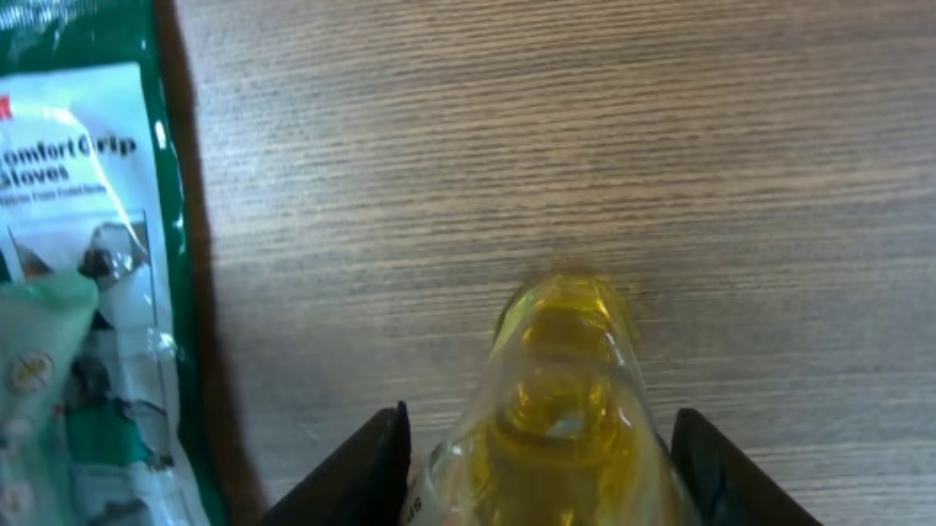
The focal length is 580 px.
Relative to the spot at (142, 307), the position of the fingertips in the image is lower.
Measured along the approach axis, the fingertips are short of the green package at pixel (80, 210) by 9.8 centimeters.
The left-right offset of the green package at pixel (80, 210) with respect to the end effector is 15.0 centimeters to the left.
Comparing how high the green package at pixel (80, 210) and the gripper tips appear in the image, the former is higher.
